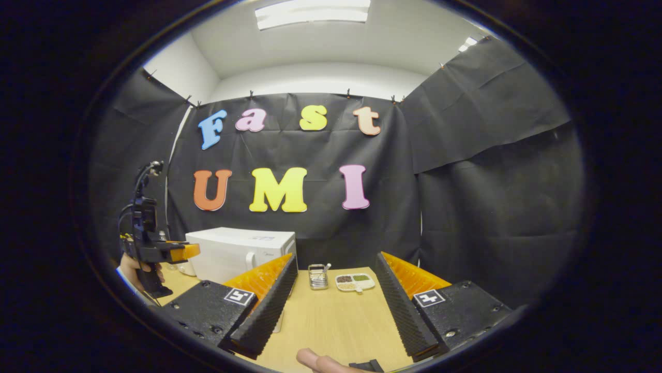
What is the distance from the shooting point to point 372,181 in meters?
1.034

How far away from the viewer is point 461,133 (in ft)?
2.153

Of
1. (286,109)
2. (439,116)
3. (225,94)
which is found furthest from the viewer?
(225,94)

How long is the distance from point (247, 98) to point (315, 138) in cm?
74.4

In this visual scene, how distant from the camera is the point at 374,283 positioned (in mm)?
595

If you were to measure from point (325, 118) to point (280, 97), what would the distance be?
1.453 ft

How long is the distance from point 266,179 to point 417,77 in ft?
8.589

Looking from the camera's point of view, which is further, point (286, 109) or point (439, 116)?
point (286, 109)

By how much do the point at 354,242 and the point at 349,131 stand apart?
0.841m

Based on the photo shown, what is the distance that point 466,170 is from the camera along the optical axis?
2.158 feet

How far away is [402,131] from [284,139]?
881mm

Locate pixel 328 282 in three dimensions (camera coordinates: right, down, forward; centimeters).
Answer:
(-2.0, 47.5, 64.9)

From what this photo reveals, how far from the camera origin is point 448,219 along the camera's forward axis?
773 millimetres

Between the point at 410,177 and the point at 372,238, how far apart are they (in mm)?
536

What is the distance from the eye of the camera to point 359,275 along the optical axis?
2.283 feet

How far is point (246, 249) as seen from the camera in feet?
1.524

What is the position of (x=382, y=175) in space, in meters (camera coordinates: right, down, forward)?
(0.337, -0.115, 1.069)

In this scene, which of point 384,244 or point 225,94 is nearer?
point 384,244

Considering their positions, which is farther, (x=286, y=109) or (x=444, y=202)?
(x=286, y=109)

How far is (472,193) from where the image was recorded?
2.027 ft

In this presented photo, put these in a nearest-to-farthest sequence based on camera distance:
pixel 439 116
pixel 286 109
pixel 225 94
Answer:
1. pixel 439 116
2. pixel 286 109
3. pixel 225 94

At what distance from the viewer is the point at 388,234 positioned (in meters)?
0.986

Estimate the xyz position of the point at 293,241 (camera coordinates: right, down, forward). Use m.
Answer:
(-0.178, 0.261, 0.706)
